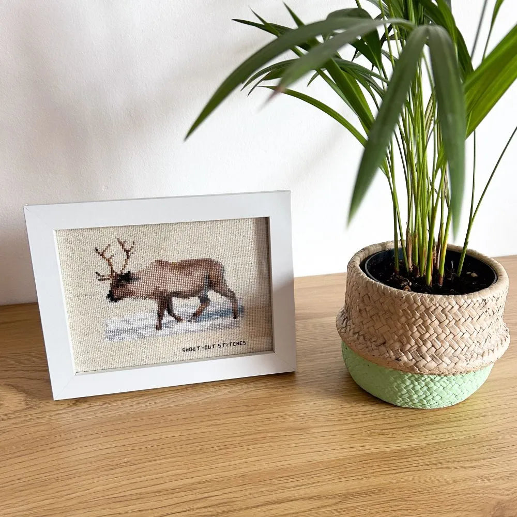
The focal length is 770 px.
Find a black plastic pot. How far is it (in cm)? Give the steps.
Position in the image: (449, 263)
Opposite edges: (364, 260), (492, 268)
Span in pixels = sqrt((492 - 364)^2 + (268 - 260)^2) = 128 px
True span ≈ 11.0 cm
Distance = focal length * true span / span in pixels = 770 * 11.0 / 128 = 66.2 cm
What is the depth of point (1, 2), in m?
0.698
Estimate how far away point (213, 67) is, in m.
0.750
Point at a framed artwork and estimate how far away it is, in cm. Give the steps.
Position in the image: (163, 290)
Opposite edges: (39, 298), (291, 282)
Span in pixels = sqrt((291 - 39)^2 + (298 - 282)^2) = 253 px
True span ≈ 21.3 cm
Distance = focal length * true span / span in pixels = 770 * 21.3 / 253 = 64.8 cm
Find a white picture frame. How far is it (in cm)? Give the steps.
Position in the image: (150, 215)
Opposite edges: (38, 296), (292, 279)
Span in pixels = sqrt((292 - 38)^2 + (296 - 279)^2) = 255 px
True span ≈ 21.3 cm
Distance = focal length * true span / span in pixels = 770 * 21.3 / 255 = 64.3 cm
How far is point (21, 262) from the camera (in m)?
0.795
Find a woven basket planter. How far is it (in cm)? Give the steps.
Position in the image: (421, 336)
Opposite edges: (337, 330), (508, 343)
Span in pixels = sqrt((508 - 337)^2 + (343 - 330)^2) = 171 px
True span ≈ 13.3 cm
Distance = focal length * true span / span in pixels = 770 * 13.3 / 171 = 59.9 cm
